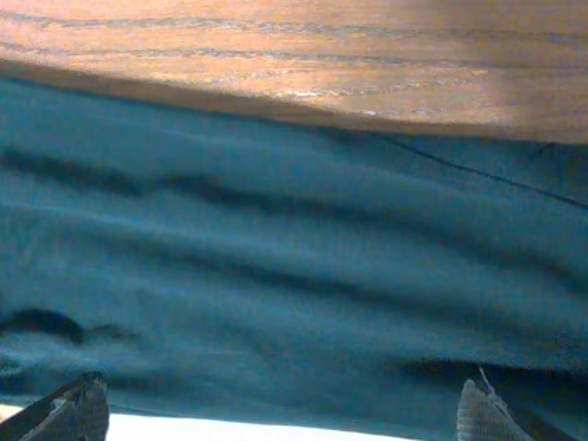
from the fingertips, is the dark garment located at [286, 271] under 20 cm away
Answer yes or no. Answer: yes
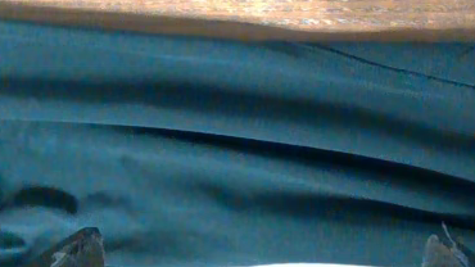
from the fingertips, is the dark garment located at [240, 153] under 20 cm away
Answer yes or no. Answer: yes
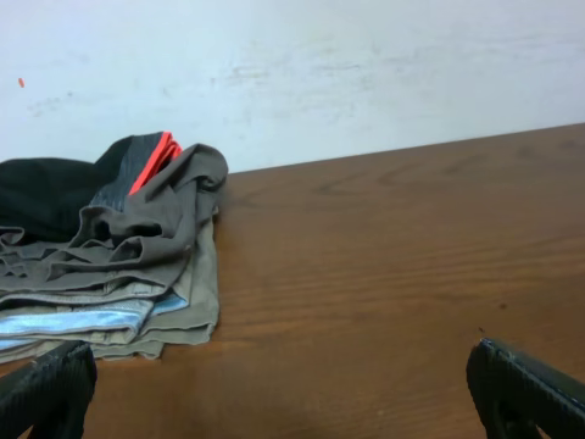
from the fingertips, is the black cloth located at [29, 194] under 30 cm away
Answer yes or no. Answer: no
